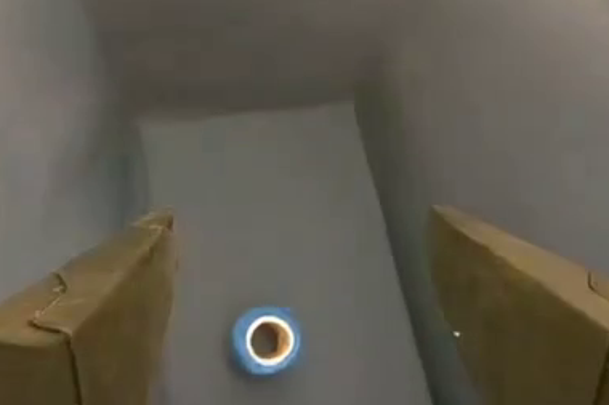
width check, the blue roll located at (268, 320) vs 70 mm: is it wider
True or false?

False.

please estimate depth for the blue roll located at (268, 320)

Approx. 14.2 in.

